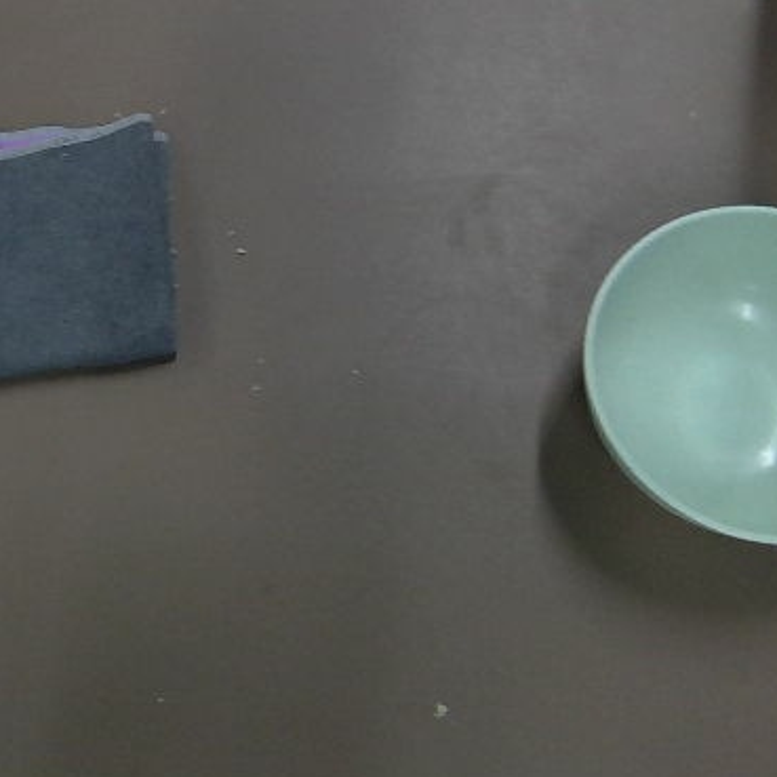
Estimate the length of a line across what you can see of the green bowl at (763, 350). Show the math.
Physical span ≈ 13.1 cm
Edges: (761, 207), (761, 540)
Span in the image = 540 - 207 = 333 px
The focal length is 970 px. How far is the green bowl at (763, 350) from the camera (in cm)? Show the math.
Depth = focal length × physical span / span in the image = 970 × 13.1 / 333 = 38.2 cm
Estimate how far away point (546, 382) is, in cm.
42.9
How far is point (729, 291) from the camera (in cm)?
41.2
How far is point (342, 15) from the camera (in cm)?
49.8
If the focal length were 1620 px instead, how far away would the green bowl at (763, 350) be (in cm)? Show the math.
Depth = focal length × physical span / span in the image = 1620 × 13.1 / 333 = 63.7 cm
